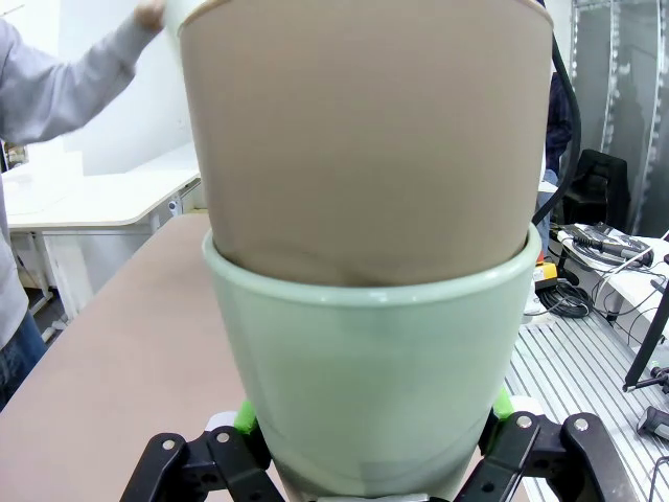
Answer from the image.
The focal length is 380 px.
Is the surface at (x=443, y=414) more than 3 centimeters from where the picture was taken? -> yep
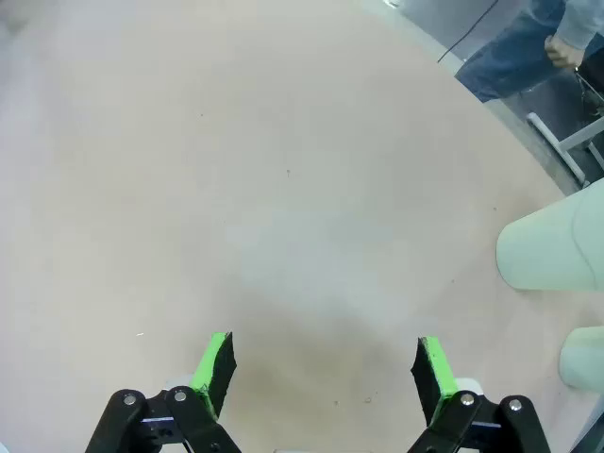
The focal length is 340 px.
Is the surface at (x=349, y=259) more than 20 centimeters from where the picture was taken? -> yep
